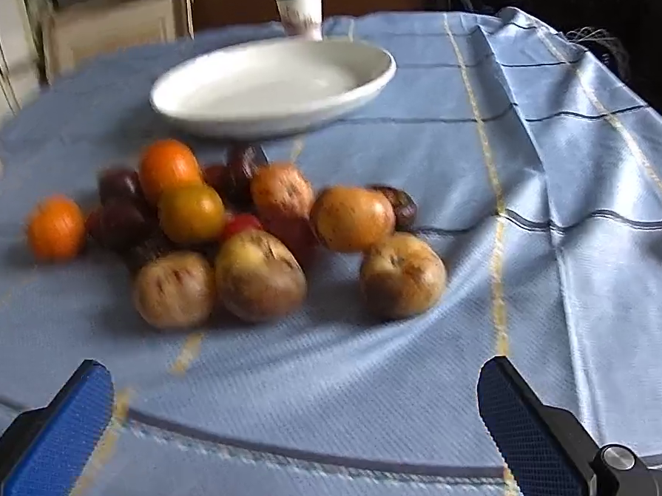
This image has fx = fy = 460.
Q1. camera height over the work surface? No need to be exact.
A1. 17 centimetres

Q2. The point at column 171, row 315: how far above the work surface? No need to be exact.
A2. 2 centimetres

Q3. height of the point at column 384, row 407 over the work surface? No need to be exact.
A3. 0 centimetres

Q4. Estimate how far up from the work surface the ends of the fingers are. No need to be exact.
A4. 6 centimetres

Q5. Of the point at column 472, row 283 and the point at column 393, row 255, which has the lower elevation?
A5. The point at column 472, row 283

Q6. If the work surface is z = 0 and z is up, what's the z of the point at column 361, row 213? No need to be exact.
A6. 4 centimetres

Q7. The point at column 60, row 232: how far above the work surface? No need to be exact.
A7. 2 centimetres

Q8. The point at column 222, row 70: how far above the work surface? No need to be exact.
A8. 2 centimetres

